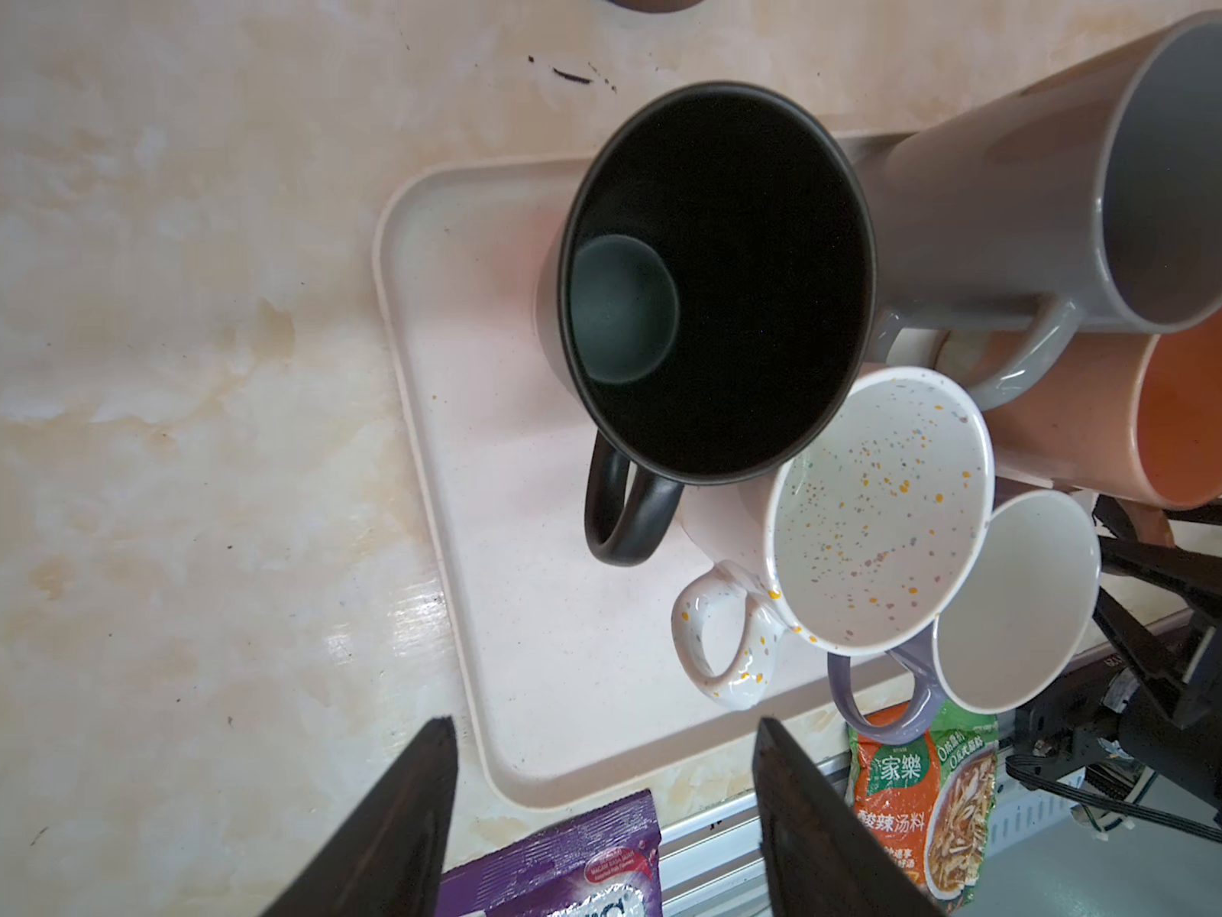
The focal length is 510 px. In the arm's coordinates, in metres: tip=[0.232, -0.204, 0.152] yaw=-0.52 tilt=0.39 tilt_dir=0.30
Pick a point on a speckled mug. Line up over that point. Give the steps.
Speckled mug: at (841, 542)
Going straight down, the gripper lands at: (512, 514)
Gap right in the image: about 0.135 m
Gap up in the image: about -0.011 m
Image right, in the arm's axes = (cos(yaw), sin(yaw)) = (cos(-0.52), sin(-0.52)) = (0.868, -0.497)
Image up, in the arm's axes = (-sin(yaw), cos(yaw)) = (0.497, 0.868)
Move = gap right * image right + gap up * image up = 0.135 * (0.868, -0.497) + (-0.011) * (0.497, 0.868) = (0.112, -0.077) m
New position = tip + move = (0.232, -0.204) + (0.112, -0.077) = (0.344, -0.281) m
Length of the move = sqrt(0.112^2 + (-0.077)^2) = 0.136 m
Lined up to begin with (within 0.02 m)? 0.136 >= 0.02, so no
